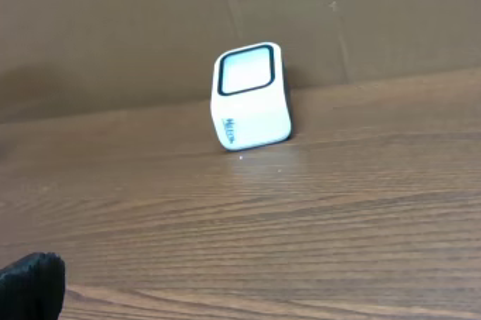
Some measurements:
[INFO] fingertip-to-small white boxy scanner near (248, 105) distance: 43.9 cm
